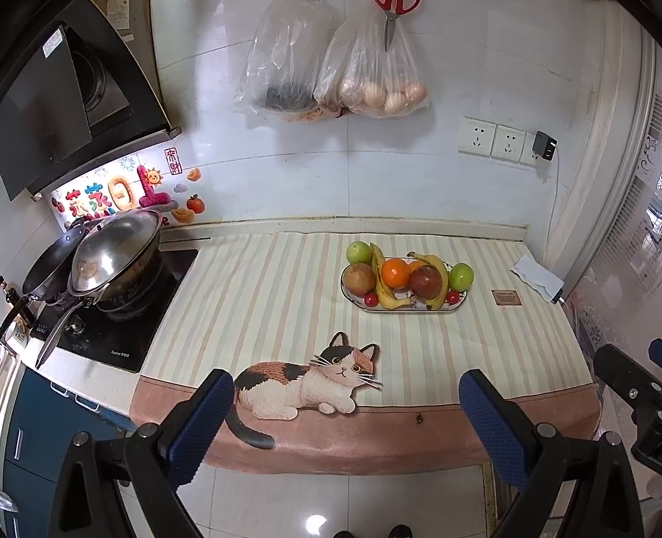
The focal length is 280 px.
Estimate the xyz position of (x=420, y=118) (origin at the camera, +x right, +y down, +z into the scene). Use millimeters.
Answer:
(198, -348, 544)

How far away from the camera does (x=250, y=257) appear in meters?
0.715

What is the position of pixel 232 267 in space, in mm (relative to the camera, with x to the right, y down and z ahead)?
(-257, -7, 693)

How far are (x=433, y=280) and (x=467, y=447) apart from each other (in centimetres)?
31.2

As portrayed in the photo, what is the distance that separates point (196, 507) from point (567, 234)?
1.706m

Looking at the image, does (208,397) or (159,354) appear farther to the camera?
(159,354)

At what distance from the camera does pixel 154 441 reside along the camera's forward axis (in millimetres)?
62

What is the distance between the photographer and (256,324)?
0.556 metres

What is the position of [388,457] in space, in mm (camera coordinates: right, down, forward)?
(88, 298, 359)

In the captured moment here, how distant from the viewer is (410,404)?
412mm

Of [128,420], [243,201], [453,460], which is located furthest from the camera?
[243,201]

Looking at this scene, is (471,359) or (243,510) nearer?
(471,359)

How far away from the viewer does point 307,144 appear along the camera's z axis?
61.5 centimetres

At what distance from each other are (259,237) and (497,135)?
2.287ft

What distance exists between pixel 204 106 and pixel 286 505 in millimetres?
1382

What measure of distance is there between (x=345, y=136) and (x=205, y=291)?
1.633 ft

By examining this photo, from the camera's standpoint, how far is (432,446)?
351 mm

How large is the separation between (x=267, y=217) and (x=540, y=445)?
0.785 m

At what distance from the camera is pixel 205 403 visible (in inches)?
3.39

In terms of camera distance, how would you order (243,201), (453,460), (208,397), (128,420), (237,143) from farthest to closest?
(243,201) → (237,143) → (128,420) → (453,460) → (208,397)

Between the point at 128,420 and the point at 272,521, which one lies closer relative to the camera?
the point at 128,420

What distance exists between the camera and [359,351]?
0.498m

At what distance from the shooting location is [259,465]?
0.419m
